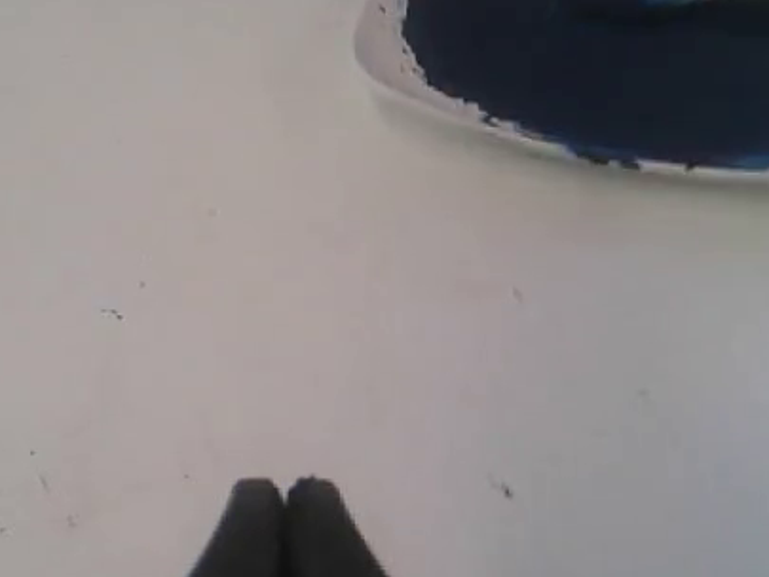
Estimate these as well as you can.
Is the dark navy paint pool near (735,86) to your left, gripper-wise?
No
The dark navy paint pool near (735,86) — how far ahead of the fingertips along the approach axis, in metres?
0.277
